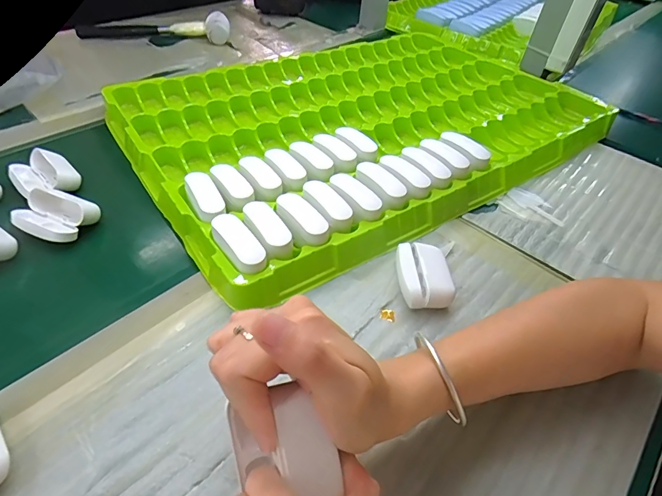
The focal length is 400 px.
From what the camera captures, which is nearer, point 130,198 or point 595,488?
point 595,488

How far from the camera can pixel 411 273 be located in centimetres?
33.6

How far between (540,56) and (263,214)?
0.56 meters

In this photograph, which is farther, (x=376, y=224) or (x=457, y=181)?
(x=457, y=181)

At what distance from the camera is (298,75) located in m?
0.65

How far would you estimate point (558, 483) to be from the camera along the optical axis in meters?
0.24

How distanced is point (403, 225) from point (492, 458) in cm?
20.9

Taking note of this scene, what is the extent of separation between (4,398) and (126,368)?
71mm

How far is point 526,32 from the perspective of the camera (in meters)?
0.91

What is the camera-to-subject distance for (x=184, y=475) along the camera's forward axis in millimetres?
240

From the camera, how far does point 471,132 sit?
506mm

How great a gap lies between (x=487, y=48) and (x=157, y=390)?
79.7 cm

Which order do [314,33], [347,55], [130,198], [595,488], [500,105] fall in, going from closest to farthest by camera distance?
[595,488] → [130,198] → [500,105] → [347,55] → [314,33]

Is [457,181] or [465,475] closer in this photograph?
[465,475]

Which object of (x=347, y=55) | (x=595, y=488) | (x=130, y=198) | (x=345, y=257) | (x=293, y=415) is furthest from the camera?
(x=347, y=55)

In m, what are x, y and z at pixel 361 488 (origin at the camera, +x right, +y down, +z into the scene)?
(0.014, 0.112, 0.188)

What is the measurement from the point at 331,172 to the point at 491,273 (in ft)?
0.61

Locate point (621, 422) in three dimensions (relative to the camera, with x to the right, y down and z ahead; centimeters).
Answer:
(19.7, 11.8, 27.3)

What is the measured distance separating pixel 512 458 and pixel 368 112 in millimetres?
463

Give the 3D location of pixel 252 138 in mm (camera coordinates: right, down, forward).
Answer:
(-98, -137, 501)

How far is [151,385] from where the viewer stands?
0.27 metres

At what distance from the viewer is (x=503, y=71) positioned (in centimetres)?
68.2

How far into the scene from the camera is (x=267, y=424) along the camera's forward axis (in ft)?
0.57
